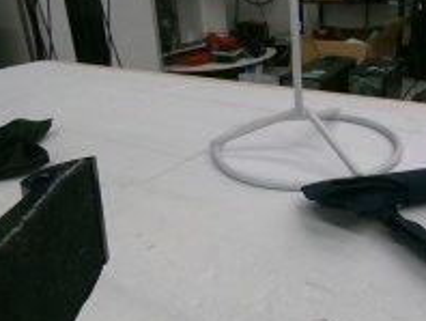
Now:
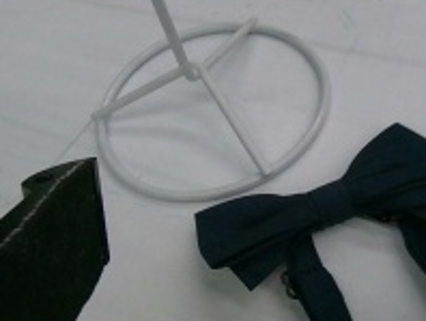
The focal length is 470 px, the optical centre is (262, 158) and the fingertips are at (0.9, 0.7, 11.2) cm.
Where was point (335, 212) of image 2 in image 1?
[422, 186]
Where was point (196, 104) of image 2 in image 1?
[293, 147]
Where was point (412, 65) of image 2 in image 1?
out of view
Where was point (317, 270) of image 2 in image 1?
[409, 221]
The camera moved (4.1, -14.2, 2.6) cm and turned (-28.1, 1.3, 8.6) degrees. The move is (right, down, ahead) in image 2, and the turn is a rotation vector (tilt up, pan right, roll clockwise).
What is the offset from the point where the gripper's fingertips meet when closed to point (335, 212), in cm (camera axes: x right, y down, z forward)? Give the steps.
Match in image 1: (422, 186)
Lens distortion: small
With the camera's turn undone = (422, 186) rotated by (28.1, -1.3, -8.6) degrees = (411, -84)
Parallax in y = -84 - 212 = -296 px
Pixels from centre = -84 - 158 = -242 px
Depth = (focal length × move down - pixels from centre × move ahead) / parallax = (470 × (-14.2) - (-242) × 2.6) / (-296) = (-6674 - (-629.2)) / (-296) = -6044.8 / (-296) = 20.4 cm
Right of the camera = (x - centre x) × depth / focal length = (335 - 262) × 20.4 / 470 = 3.2 cm
Down from the camera = (y - centre y) × depth / focal length = (212 - 158) × 20.4 / 470 = 2.3 cm
Offset = (right, down, depth) - fingertips = (3.2, 2.3, 20.4) - (0.9, 0.7, 11.2) = (2.3, 1.6, 9.2) cm
Between the fingers? no
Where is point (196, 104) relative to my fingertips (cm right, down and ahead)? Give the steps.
Match in image 1: (293, 147)
Lens distortion: small
With the camera's turn undone = (293, 147) rotated by (28.1, -1.3, -8.6) degrees = (264, -111)
Parallax in y = -111 - 104 = -215 px
Pixels from centre = -111 - 158 = -269 px
Depth = (focal length × move down - pixels from centre × move ahead) / parallax = (470 × (-14.2) - (-269) × 2.6) / (-215) = (-6674 - (-699.4)) / (-215) = -5974.6 / (-215) = 27.8 cm
Right of the camera = (x - centre x) × depth / focal length = (196 - 262) × 27.8 / 470 = -3.9 cm
Down from the camera = (y - centre y) × depth / focal length = (104 - 158) × 27.8 / 470 = -3.2 cm
Offset = (right, down, depth) - fingertips = (-3.9, -3.2, 27.8) - (0.9, 0.7, 11.2) = (-4.8, -3.9, 16.6) cm
Between the fingers? no
